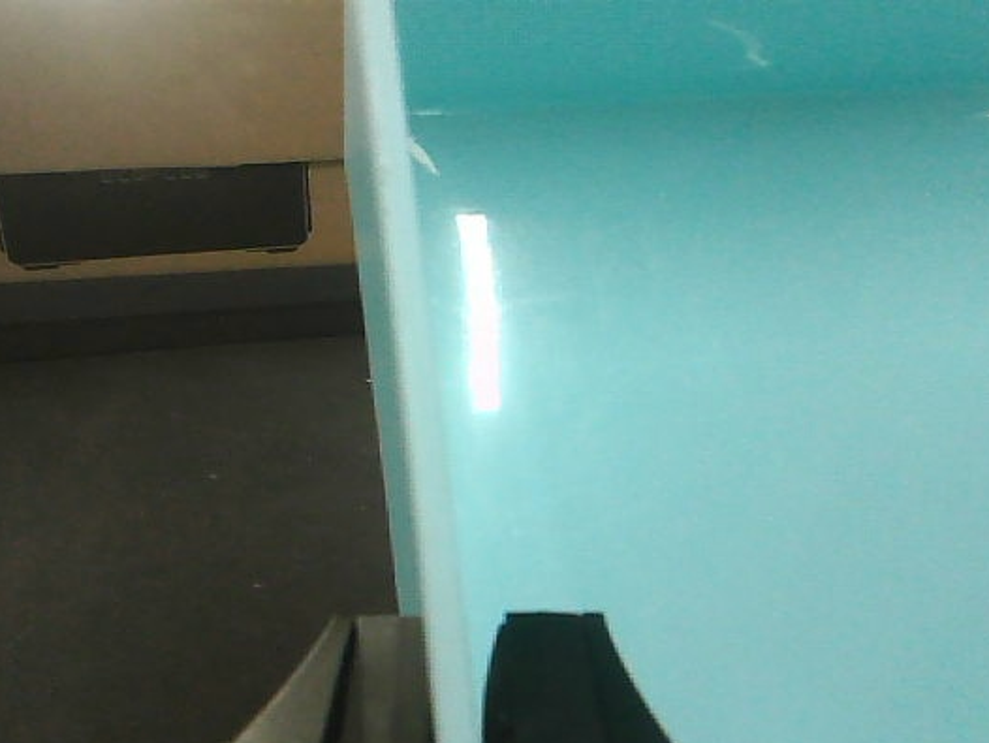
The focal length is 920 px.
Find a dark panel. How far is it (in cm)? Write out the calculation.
Pixel: (153, 209)
Endpoints: (146, 170), (151, 255)
Size in pixels = sqrt((151 - 146)^2 + (255 - 170)^2) = 85 px
Actual size: about 6.9 cm
Depth = focal length * actual size / size in pixels = 920 * 6.9 / 85 = 74.7 cm
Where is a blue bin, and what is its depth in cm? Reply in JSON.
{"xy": [719, 469], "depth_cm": 20.5}
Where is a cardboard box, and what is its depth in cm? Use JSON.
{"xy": [96, 85], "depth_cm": 69.5}
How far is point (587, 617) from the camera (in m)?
0.106
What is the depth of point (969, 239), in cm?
23.3
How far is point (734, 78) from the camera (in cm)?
23.5
